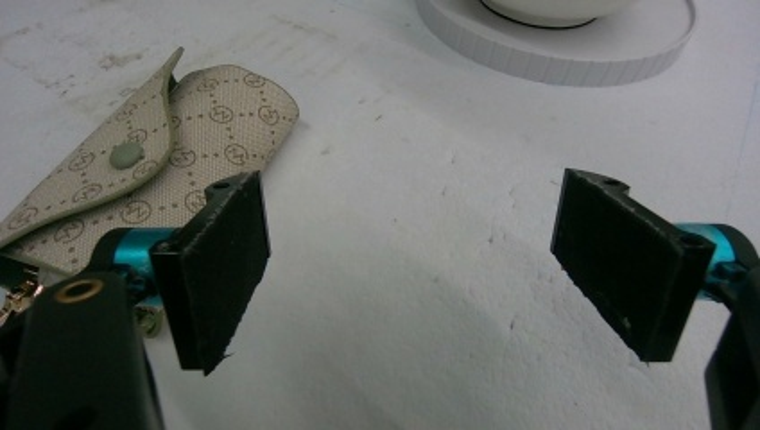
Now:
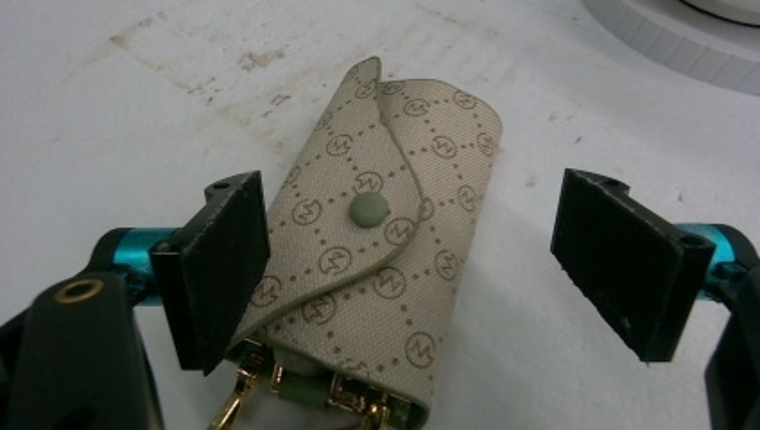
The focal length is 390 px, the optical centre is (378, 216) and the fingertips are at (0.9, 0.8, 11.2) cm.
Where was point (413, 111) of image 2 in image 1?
[203, 88]
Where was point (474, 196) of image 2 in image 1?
[244, 153]
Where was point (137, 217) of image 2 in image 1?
out of view
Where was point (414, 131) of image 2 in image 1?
[198, 102]
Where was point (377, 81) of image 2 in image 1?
[173, 65]
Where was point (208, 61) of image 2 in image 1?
[72, 62]
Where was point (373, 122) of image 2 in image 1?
[155, 94]
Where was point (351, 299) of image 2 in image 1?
[98, 224]
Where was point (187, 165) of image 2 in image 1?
[27, 144]
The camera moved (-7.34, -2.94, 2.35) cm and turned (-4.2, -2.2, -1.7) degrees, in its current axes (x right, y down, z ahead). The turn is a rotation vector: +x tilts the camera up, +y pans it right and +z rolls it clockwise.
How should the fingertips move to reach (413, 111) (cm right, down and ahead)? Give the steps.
Match in image 1: (203, 88)
Lens distortion: small
Corrected for the turn = (203, 88) rotated by (4.2, 2.2, 1.7) degrees = (220, 53)
Disparity in x = 220 - 413 = -193 px
Pixels from centre = 220 - 378 = -158 px
Depth = (focal length * move right - pixels from centre * move ahead) / disparity = (390 * (-7.34) - (-158) * 2.35) / (-193) = (-2862.6 - (-371.3)) / (-193) = -2491.3 / (-193) = 12.9 cm
Right of the camera = (x - centre x) * depth / focal length = (413 - 378) * 12.9 / 390 = 1.2 cm
Down from the camera = (y - centre y) * depth / focal length = (111 - 216) * 12.9 / 390 = -3.5 cm
Offset = (right, down, depth) - fingertips = (1.2, -3.5, 12.9) - (0.9, 0.8, 11.2) = (0.3, -4.3, 1.7) cm
Would closing now pinch that exact spot? no
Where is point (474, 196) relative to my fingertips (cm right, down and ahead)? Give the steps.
Match in image 1: (244, 153)
Lens distortion: small
Corrected for the turn = (244, 153) rotated by (4.2, 2.2, 1.7) degrees = (261, 120)
Disparity in x = 261 - 474 = -213 px
Pixels from centre = 261 - 378 = -117 px
Depth = (focal length * move right - pixels from centre * move ahead) / disparity = (390 * (-7.34) - (-117) * 2.35) / (-213) = (-2862.6 - (-274.95)) / (-213) = -2587.65 / (-213) = 12.1 cm
Right of the camera = (x - centre x) * depth / focal length = (474 - 378) * 12.1 / 390 = 3.0 cm
Down from the camera = (y - centre y) * depth / focal length = (196 - 216) * 12.1 / 390 = -0.6 cm
Offset = (right, down, depth) - fingertips = (3.0, -0.6, 12.1) - (0.9, 0.8, 11.2) = (2.1, -1.4, 0.9) cm
Would closing now pinch that exact spot? maybe
